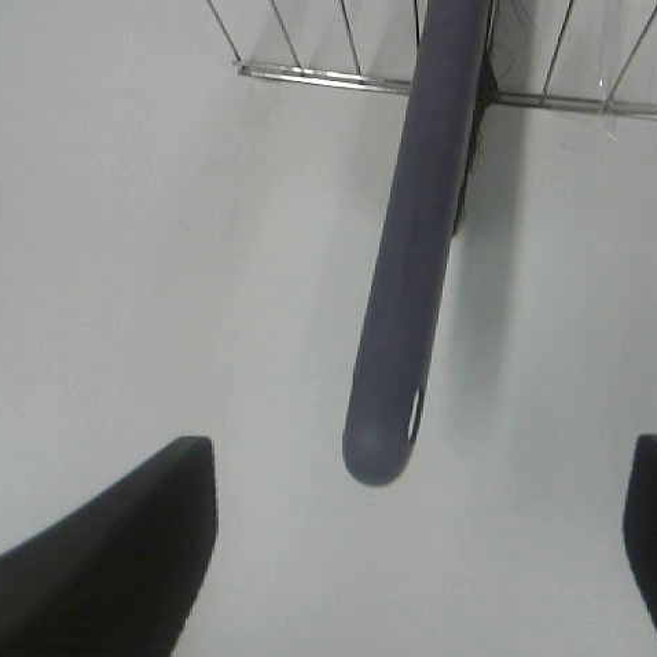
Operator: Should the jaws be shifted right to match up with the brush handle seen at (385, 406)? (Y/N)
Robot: N
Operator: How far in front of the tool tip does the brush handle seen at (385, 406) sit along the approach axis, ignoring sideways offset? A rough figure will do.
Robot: 5 in
